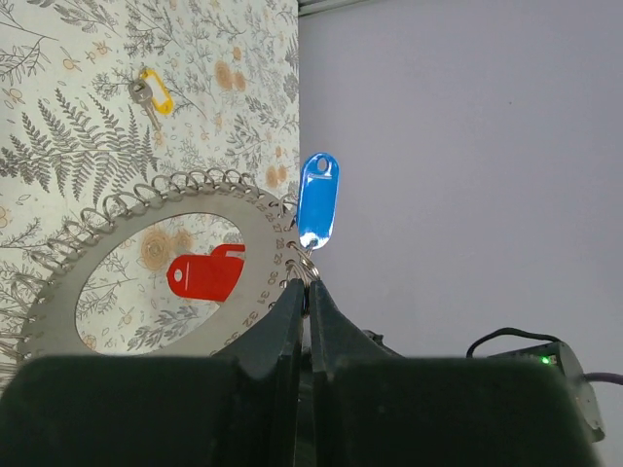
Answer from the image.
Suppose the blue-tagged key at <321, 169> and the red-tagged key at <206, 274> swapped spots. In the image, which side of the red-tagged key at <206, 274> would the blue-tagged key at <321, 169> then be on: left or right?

left

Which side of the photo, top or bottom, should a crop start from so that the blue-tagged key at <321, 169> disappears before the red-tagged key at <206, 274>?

top

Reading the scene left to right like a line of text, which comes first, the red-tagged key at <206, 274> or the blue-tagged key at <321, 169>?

the red-tagged key

